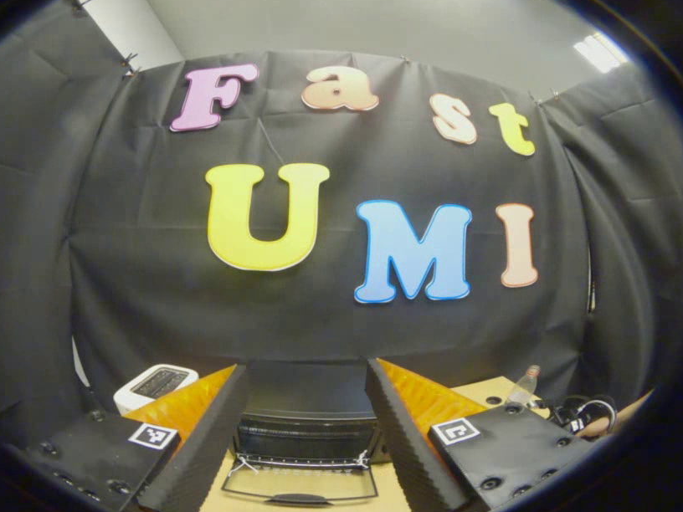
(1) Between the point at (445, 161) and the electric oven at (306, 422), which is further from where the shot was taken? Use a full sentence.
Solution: Of the electric oven at (306, 422) and the point at (445, 161), the camera is farther from the point at (445, 161).
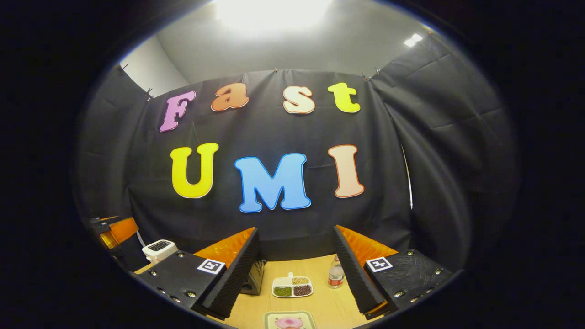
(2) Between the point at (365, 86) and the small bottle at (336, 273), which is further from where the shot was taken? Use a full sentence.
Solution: Of the small bottle at (336, 273) and the point at (365, 86), the camera is farther from the point at (365, 86).
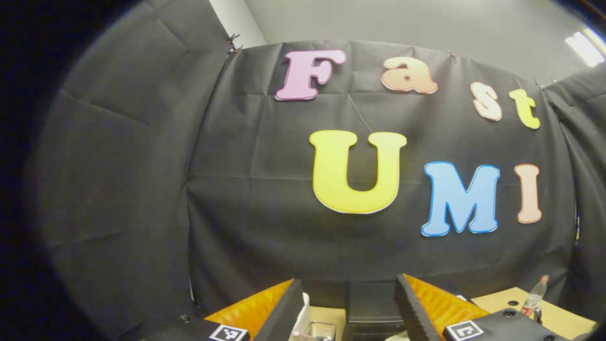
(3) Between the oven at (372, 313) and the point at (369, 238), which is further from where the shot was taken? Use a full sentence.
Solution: Of the point at (369, 238) and the oven at (372, 313), the camera is farther from the point at (369, 238).
